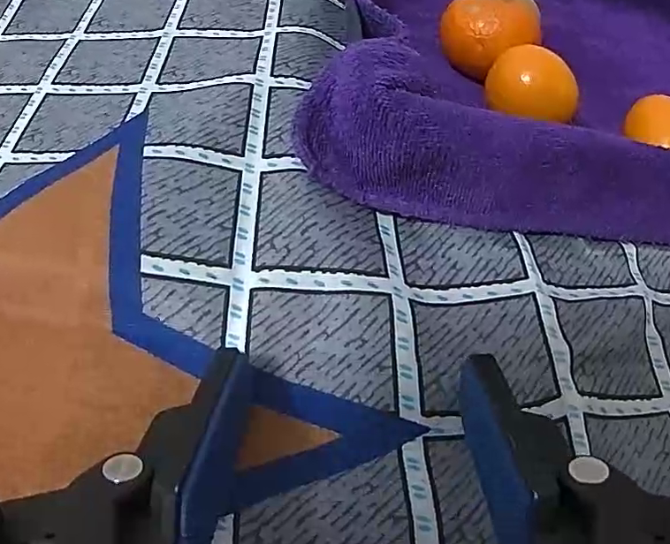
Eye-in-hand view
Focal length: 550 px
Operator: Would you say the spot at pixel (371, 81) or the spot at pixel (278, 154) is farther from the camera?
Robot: Measured from the camera, the farther of the spot at pixel (371, 81) and the spot at pixel (278, 154) is the spot at pixel (278, 154).
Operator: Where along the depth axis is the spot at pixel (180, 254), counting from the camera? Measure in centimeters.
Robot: Seen from the camera, the spot at pixel (180, 254) lies at a depth of 13.7 centimetres.
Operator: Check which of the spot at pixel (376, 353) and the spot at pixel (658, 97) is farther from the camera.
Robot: Between the spot at pixel (376, 353) and the spot at pixel (658, 97), the more distant from the lens is the spot at pixel (658, 97).
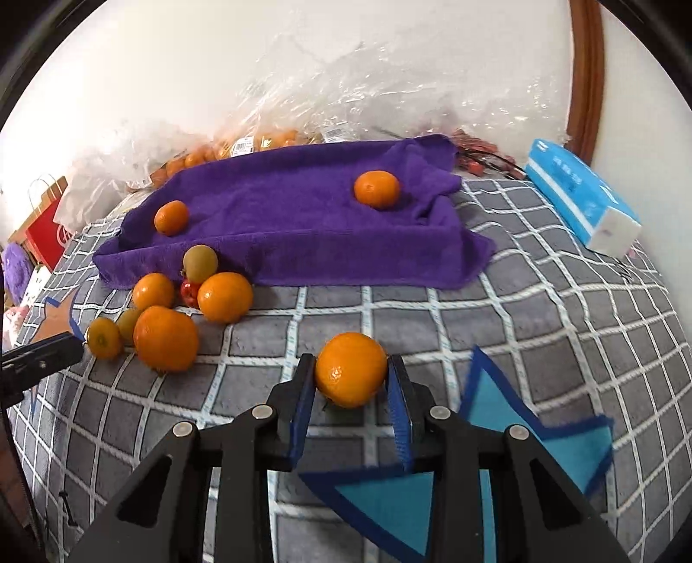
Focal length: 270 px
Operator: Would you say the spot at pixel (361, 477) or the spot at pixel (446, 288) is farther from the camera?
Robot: Measured from the camera, the farther of the spot at pixel (361, 477) and the spot at pixel (446, 288) is the spot at pixel (446, 288).
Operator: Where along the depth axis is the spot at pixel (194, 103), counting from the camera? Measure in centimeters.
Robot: Seen from the camera, the spot at pixel (194, 103) lies at a depth of 37.4 centimetres.
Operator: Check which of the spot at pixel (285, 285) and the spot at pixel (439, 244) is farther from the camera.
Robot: Between the spot at pixel (285, 285) and the spot at pixel (439, 244), the more distant from the lens is the spot at pixel (285, 285).
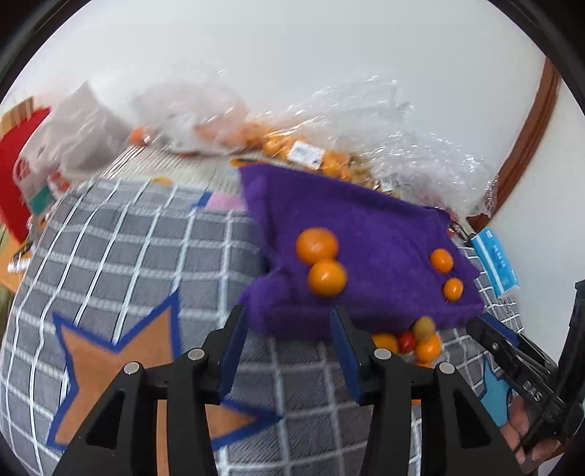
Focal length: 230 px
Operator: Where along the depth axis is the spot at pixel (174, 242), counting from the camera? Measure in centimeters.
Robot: Seen from the camera, the spot at pixel (174, 242) lies at a depth of 20.2 centimetres.
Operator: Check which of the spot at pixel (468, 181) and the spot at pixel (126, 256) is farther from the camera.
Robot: Between the spot at pixel (468, 181) and the spot at pixel (126, 256), the more distant from the lens is the spot at pixel (468, 181).
